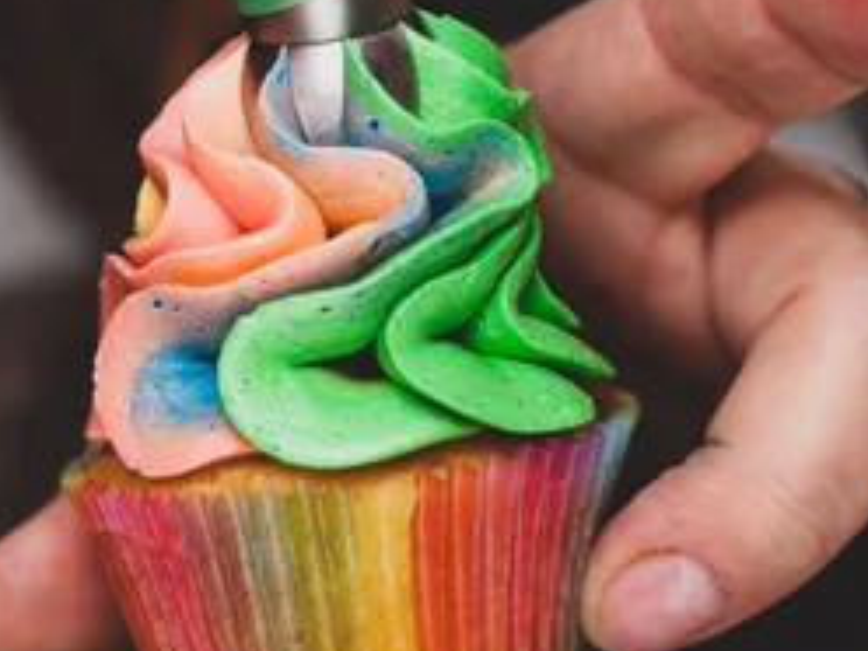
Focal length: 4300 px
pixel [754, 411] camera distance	18.6 in
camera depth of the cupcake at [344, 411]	17.8 in
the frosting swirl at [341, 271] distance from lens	17.9 in
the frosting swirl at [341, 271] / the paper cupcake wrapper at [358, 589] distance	1.3 in
